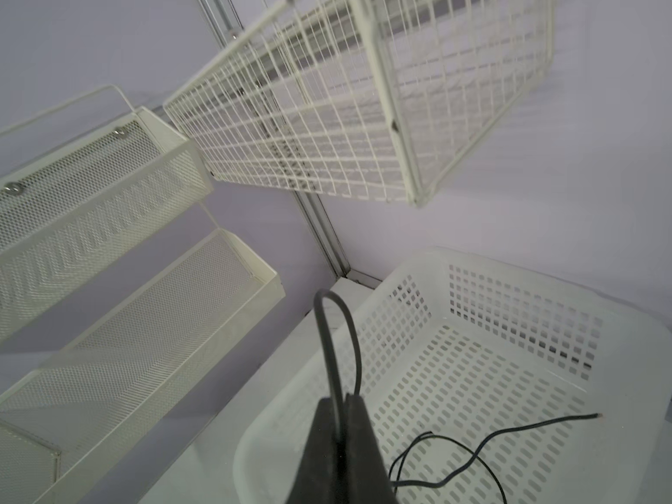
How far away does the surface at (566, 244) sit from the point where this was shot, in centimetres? Its depth is about 27.7 centimetres.
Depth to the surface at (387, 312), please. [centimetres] That's 39.5 centimetres.
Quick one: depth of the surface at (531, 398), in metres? I'd say 0.324 metres.
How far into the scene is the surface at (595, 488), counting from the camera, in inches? It's roughly 7.8 inches from the lens.
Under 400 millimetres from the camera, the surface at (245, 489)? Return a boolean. True
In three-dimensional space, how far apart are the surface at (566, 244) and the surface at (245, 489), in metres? About 0.374 metres, straight-line.
